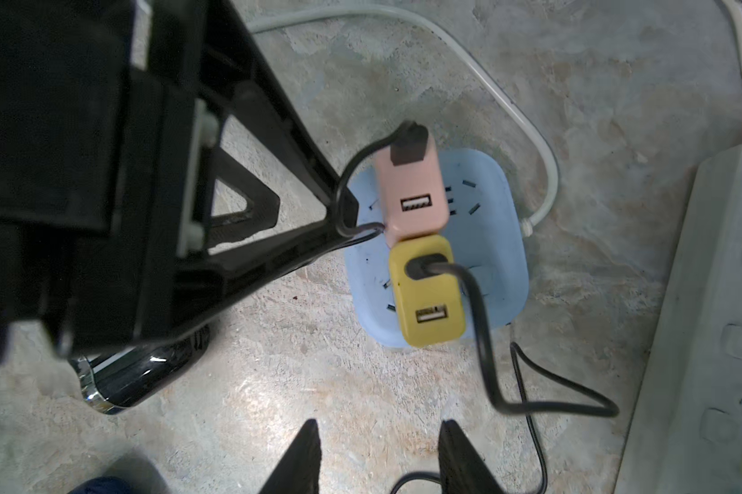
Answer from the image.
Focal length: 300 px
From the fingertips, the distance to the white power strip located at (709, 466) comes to eighteen centimetres.
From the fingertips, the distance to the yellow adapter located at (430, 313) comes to five centimetres.
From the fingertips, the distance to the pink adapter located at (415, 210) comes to eight centimetres.
